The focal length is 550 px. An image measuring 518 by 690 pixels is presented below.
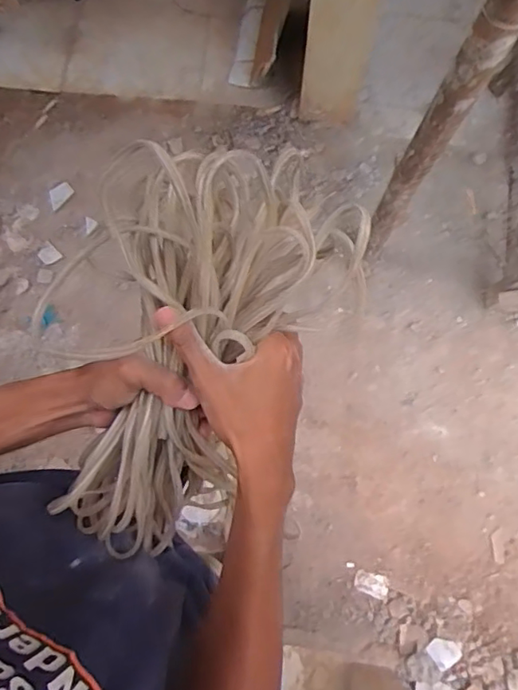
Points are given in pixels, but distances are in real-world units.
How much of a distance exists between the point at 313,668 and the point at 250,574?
127.2 centimetres

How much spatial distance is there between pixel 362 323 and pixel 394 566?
2.422 feet

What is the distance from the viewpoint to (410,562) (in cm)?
157.1

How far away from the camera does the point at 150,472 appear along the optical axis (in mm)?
476

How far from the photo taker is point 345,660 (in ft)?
4.770

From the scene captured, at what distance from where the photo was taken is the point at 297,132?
2.067m

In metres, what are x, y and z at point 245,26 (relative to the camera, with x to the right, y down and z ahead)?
(-0.058, -1.333, 2.306)

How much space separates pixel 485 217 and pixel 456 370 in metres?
0.575

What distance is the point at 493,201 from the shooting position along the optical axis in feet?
6.365

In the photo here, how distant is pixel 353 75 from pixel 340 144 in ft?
0.766

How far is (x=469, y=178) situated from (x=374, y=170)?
0.350 metres

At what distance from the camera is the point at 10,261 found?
2084 mm

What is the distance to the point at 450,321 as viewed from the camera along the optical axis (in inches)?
72.56

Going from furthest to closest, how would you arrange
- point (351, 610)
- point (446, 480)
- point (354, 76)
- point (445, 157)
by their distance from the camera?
point (445, 157)
point (354, 76)
point (446, 480)
point (351, 610)

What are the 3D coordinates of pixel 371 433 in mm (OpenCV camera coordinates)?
(351, 274, 1714)

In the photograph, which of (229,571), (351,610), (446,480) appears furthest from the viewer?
(446,480)

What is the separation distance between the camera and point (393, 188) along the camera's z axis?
4.457 ft

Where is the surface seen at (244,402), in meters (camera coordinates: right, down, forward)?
(-0.011, 0.044, 0.417)

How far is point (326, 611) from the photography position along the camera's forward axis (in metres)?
1.513

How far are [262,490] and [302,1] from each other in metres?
2.026

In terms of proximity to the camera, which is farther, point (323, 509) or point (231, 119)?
point (231, 119)

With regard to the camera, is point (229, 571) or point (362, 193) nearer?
point (229, 571)

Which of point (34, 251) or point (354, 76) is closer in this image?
point (354, 76)
